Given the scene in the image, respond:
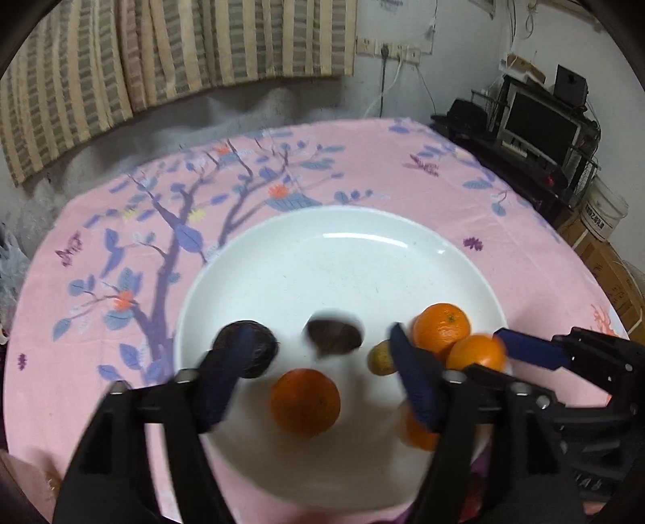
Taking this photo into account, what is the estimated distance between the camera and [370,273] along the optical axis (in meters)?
0.224

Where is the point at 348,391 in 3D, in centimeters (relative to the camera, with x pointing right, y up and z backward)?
(2.0, -8.7, -15.4)

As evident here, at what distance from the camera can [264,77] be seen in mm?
636

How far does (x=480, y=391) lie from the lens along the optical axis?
5.7 cm

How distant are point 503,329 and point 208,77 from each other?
872mm

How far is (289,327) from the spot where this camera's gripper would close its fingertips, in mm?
63

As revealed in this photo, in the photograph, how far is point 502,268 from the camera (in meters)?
0.231

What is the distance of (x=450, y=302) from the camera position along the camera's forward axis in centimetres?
20.1

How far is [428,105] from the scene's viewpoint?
3.094 ft

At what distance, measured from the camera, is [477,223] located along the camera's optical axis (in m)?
0.281

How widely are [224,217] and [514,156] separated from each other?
1.108 m

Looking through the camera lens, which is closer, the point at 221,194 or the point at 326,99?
the point at 221,194

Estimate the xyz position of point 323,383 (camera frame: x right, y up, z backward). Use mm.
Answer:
(2, -67, -129)

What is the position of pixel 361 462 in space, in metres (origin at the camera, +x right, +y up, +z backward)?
(0.027, -0.126, -0.120)

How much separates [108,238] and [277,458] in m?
0.332

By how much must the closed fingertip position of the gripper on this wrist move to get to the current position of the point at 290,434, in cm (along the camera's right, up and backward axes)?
(-1.8, -7.3, 0.0)

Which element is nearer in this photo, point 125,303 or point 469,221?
point 125,303

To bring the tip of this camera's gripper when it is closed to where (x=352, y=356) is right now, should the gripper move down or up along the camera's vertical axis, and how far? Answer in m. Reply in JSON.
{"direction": "down", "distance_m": 0.032}

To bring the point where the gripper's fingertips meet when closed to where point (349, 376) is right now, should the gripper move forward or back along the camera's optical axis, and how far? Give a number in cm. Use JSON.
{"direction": "forward", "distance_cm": 3.1}

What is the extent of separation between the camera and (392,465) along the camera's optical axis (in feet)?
0.384

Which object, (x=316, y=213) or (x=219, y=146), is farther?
(x=219, y=146)

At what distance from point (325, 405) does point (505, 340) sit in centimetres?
13.3

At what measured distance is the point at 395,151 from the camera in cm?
41.5

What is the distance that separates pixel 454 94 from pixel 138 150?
1.472 meters

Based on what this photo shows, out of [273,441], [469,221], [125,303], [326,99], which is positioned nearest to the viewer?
[273,441]

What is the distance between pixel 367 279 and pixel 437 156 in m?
0.351

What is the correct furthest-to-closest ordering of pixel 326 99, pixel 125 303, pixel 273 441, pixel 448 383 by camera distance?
pixel 326 99, pixel 125 303, pixel 273 441, pixel 448 383
